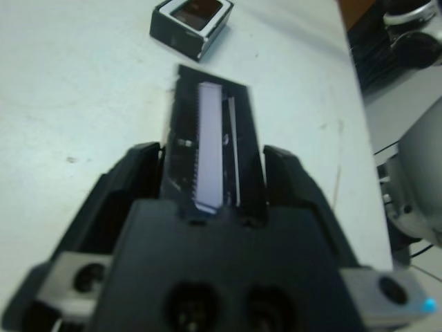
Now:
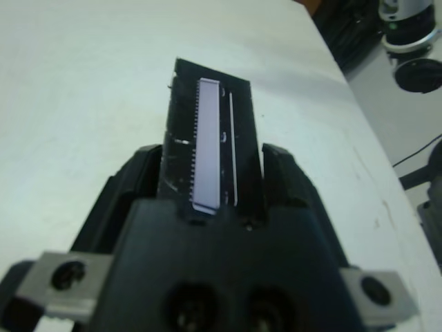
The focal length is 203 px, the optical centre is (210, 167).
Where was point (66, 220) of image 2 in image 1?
[76, 22]
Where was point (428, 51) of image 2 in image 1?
[422, 24]
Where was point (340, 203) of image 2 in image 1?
[296, 103]
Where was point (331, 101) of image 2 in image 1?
[327, 53]
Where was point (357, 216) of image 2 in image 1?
[308, 116]
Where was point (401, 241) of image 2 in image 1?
[344, 146]
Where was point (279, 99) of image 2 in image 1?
[276, 34]
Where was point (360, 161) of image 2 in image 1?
[332, 93]
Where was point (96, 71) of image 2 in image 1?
out of view
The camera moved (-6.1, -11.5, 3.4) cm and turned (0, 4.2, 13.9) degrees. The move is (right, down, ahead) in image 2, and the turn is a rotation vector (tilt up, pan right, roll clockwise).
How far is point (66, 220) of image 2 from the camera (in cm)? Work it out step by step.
Same point in image 1: (76, 22)
Lens distortion: small
With the camera's turn undone = (76, 22) rotated by (0, -4.2, -13.9) degrees = (20, 54)
Disparity in y = 54 − 220 = -166 px
Pixels from centre = 54 − 167 = -113 px
Depth = (focal length × move down − pixels from centre × move ahead) / disparity = (203 × (-11.5) − (-113) × 3.4) / (-166) = (-2334.5 − (-384.2)) / (-166) = -1950.3 / (-166) = 11.7 cm
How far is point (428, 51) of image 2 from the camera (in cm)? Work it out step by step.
Same point in image 1: (422, 24)
Lens distortion: too large to triangulate
Depth by eye ≈ 24.7 cm
